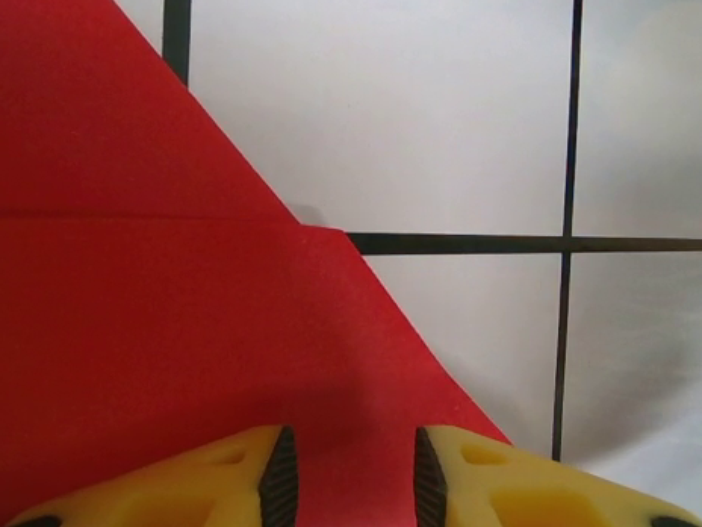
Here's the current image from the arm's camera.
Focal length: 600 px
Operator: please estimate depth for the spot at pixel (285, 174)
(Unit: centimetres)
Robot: 9.4 centimeters
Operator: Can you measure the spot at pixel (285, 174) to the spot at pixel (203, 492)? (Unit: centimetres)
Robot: 4.8 centimeters
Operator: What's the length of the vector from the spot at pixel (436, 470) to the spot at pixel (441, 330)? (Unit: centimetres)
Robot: 4.6 centimeters
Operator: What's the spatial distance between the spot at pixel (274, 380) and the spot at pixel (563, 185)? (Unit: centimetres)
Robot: 8.9 centimeters
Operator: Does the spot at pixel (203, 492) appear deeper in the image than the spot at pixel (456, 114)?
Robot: Nope
